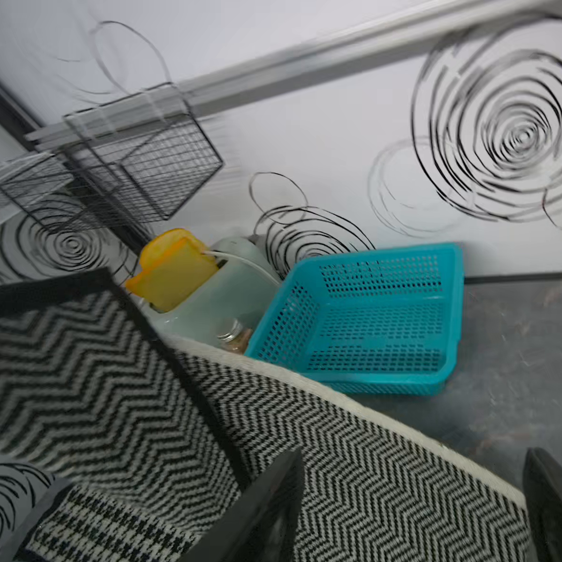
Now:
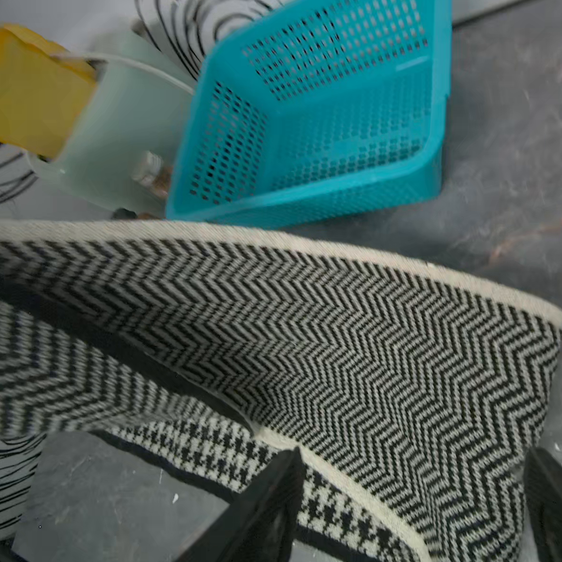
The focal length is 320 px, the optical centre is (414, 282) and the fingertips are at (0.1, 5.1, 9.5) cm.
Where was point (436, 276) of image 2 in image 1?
[446, 456]
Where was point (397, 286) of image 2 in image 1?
[414, 458]
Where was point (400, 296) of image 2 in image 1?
[415, 468]
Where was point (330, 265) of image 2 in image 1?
[367, 429]
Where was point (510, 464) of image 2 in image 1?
out of view
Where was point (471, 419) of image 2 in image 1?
out of view
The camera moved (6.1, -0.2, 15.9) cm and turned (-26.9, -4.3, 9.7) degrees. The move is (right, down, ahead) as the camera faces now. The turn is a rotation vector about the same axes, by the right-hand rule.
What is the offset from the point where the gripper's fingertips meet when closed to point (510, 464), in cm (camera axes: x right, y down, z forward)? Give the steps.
Match in image 1: out of view, so can't triangulate
Depth: about 25.9 cm
Right of the camera: about 7.8 cm
Down from the camera: about 13.7 cm
Offset = (right, down, depth) - fingertips = (7.8, 13.7, 25.9) - (0.1, 5.1, 9.5) = (7.7, 8.6, 16.4) cm
Is that point where the fingertips would close? no
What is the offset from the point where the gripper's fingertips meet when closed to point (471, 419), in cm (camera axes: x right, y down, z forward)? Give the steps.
Match in image 1: out of view, so can't triangulate
Depth: about 27.6 cm
Right of the camera: about 4.9 cm
Down from the camera: about 11.0 cm
Offset = (right, down, depth) - fingertips = (4.9, 11.0, 27.6) - (0.1, 5.1, 9.5) = (4.8, 5.9, 18.1) cm
Is that point where the fingertips would close? no
